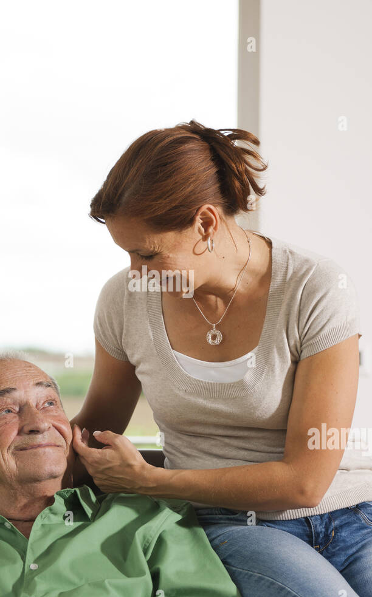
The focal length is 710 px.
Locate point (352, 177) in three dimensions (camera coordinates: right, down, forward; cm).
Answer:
(61, -45, 264)

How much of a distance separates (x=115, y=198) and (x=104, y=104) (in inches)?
53.3

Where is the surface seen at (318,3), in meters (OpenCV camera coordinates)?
(0.48, -1.08, 2.64)

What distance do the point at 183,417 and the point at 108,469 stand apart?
0.22 meters

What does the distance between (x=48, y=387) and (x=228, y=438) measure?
1.44 feet

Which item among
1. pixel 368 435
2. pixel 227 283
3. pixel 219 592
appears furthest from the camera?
pixel 368 435

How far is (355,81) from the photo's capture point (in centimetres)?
265

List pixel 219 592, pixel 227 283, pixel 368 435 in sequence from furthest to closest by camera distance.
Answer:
pixel 368 435 > pixel 227 283 > pixel 219 592

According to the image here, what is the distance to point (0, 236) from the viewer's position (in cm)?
274

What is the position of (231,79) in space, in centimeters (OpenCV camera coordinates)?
(18, -85, 278)

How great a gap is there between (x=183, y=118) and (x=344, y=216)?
743 millimetres

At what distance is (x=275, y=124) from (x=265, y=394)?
136cm

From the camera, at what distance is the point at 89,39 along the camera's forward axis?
2.77m

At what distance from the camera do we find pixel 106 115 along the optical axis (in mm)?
2779

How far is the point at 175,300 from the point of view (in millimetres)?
1765

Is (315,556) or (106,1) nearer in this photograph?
(315,556)

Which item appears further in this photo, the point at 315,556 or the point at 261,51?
the point at 261,51

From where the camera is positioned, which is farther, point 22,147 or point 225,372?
point 22,147

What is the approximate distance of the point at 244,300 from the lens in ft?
5.50

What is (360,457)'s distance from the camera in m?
1.69

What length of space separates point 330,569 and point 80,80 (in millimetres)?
2060

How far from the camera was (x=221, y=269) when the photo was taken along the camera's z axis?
165 centimetres

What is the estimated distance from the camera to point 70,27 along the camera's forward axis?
2.76 metres
